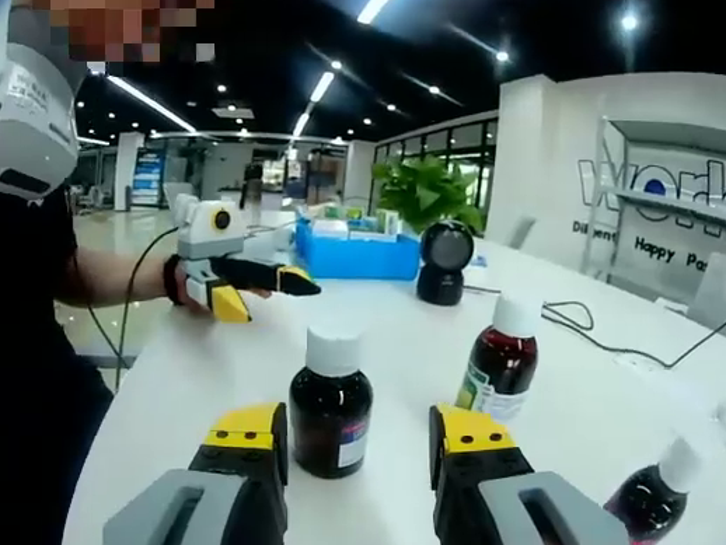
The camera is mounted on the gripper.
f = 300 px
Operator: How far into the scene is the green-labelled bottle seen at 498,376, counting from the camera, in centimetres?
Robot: 16.0 centimetres.
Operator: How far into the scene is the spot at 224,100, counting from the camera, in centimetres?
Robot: 463.6 centimetres.
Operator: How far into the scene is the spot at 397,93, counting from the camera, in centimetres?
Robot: 415.8 centimetres.
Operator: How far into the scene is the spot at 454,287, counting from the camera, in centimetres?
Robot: 46.6 centimetres.
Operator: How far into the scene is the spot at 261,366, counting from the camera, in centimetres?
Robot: 26.3 centimetres.
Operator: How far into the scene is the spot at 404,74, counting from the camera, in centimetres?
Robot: 348.0 centimetres.
